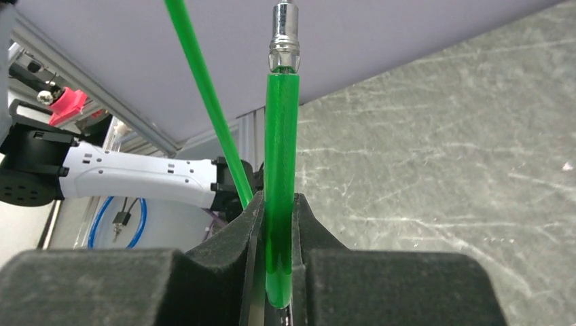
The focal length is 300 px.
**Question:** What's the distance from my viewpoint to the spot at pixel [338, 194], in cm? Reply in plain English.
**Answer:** From the lens, the spot at pixel [338, 194] is about 53.1 cm away.

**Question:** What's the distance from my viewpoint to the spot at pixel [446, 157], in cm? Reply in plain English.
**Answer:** From the lens, the spot at pixel [446, 157] is about 48.7 cm away.

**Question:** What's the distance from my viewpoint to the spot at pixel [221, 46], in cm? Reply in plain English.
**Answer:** From the lens, the spot at pixel [221, 46] is about 60.0 cm away.

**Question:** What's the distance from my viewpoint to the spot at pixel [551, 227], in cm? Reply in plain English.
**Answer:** From the lens, the spot at pixel [551, 227] is about 38.0 cm away.

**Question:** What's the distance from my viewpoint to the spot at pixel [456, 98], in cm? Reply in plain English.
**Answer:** From the lens, the spot at pixel [456, 98] is about 54.0 cm away.

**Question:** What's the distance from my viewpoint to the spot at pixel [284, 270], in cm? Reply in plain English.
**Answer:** From the lens, the spot at pixel [284, 270] is about 12.0 cm away.

